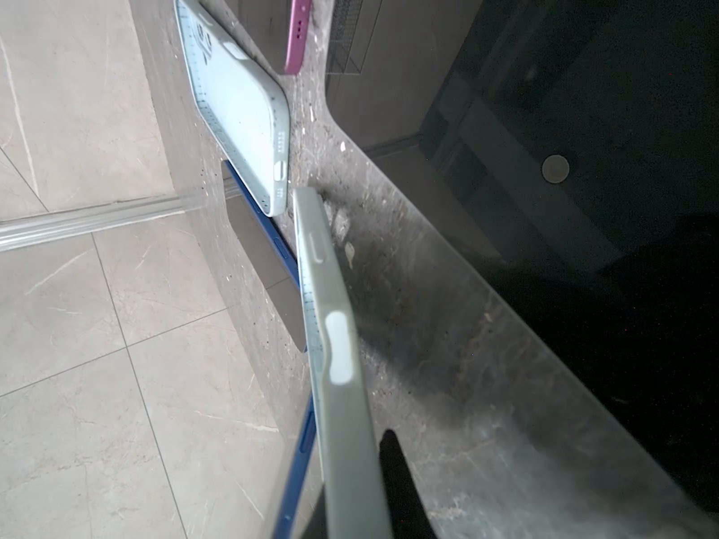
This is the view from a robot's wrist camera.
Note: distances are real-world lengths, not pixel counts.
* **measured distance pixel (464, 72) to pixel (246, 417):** 66.0cm
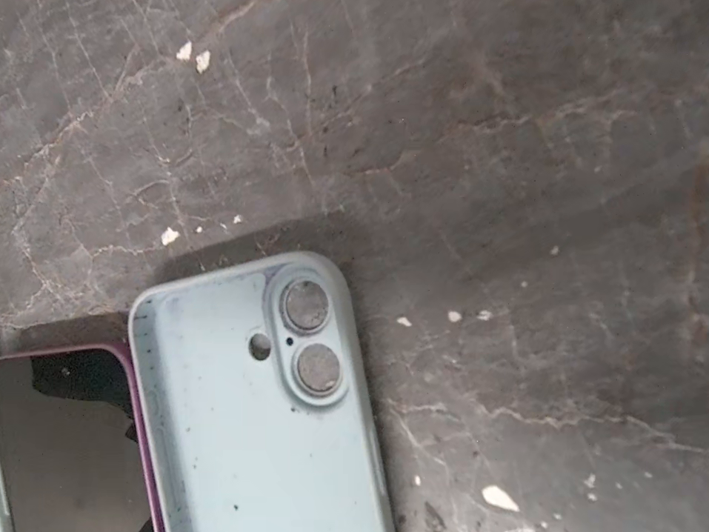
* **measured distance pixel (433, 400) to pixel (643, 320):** 5.3cm
